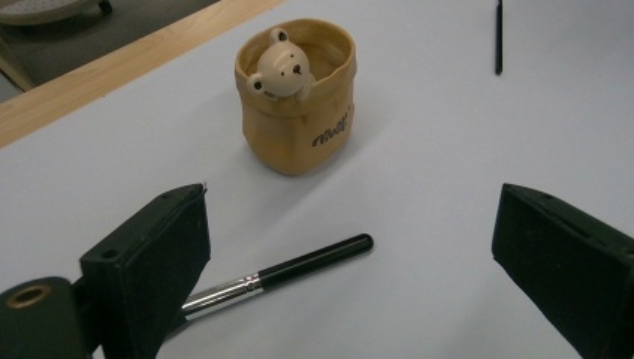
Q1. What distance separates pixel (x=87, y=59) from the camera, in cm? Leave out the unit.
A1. 134.1

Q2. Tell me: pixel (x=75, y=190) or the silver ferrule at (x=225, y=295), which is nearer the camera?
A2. silver ferrule at (x=225, y=295)

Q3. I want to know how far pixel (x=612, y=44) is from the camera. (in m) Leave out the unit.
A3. 0.318

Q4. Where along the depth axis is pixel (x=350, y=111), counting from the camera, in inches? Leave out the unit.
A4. 9.1

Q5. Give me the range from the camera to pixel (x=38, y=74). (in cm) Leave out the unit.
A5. 130.1

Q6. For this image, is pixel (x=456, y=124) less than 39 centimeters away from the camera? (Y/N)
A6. Y

